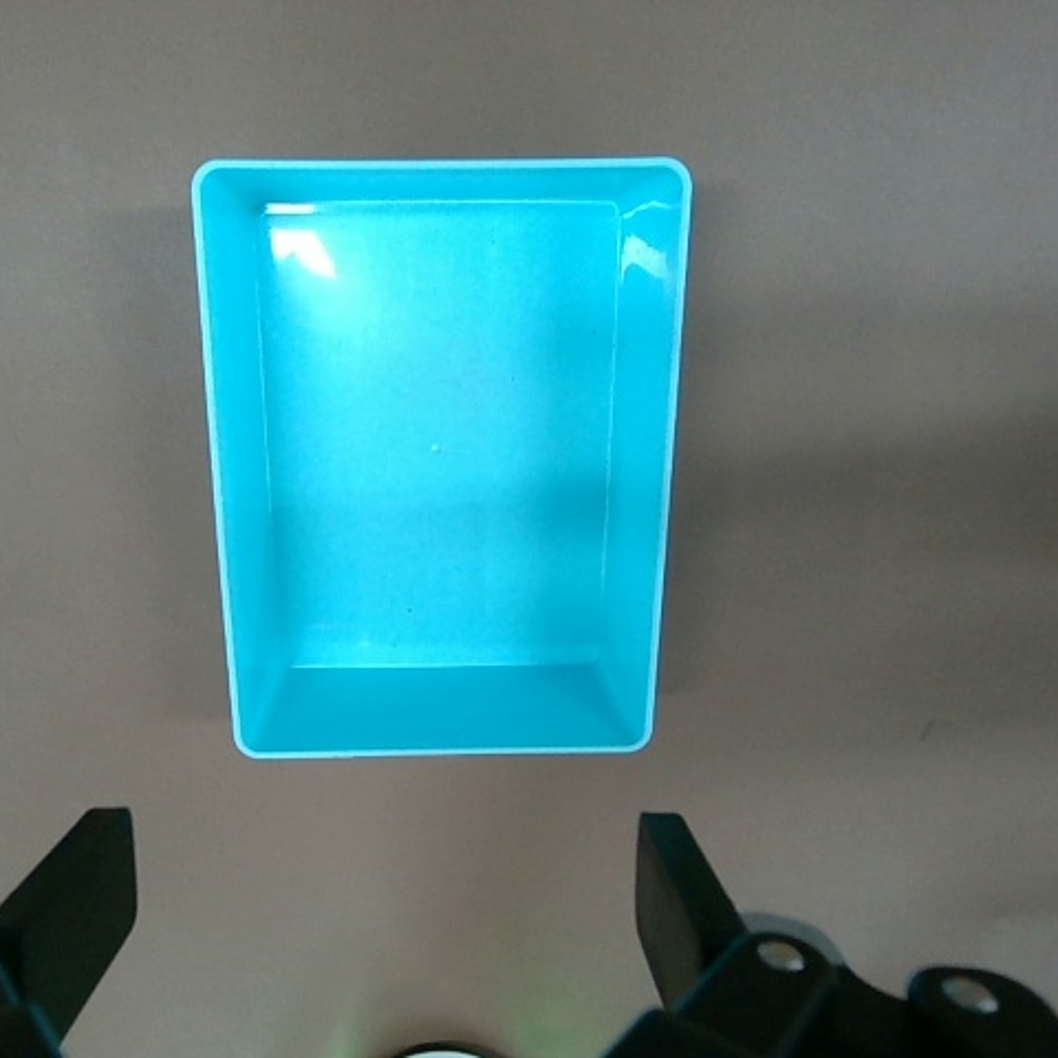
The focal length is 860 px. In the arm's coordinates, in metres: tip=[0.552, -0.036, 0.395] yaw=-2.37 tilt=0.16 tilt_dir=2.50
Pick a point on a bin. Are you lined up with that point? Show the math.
Bin: at (228, 439)
Spot straight below the gripper: (406, 481)
Gap right in the picture ≈ -0.095 m
Gap up in the picture ≈ 0.040 m
Picture right, in the arm's axes = (cos(yaw), sin(yaw)) = (cos(-2.37), sin(-2.37)) = (-0.717, -0.697)
Picture up, in the arm's axes = (-sin(yaw), cos(yaw)) = (0.697, -0.717)
Move = gap right · picture right + gap up · picture up = -0.095 · (-0.717, -0.697) + 0.040 · (0.697, -0.717) = (0.096, 0.038) m
New position = tip + move = (0.552, -0.036) + (0.096, 0.038) = (0.648, 0.002) m
Length of the move = √(0.096² + 0.038²) = 0.103 m
Lined up (within 0.02 m)? 0.103 ≥ 0.02, so no
